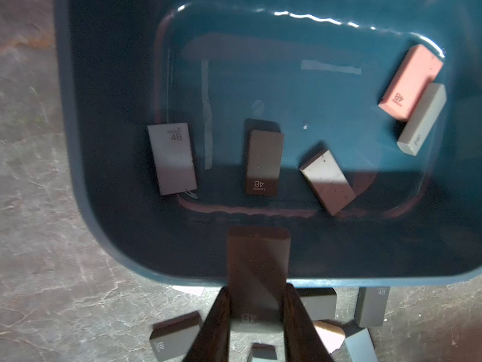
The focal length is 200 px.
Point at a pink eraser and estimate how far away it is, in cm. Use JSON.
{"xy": [420, 67], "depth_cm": 14.6}
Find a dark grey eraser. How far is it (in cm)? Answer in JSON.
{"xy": [372, 297], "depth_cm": 18.9}
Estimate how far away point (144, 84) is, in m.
0.129
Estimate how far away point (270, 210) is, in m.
0.163
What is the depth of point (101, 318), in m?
0.173
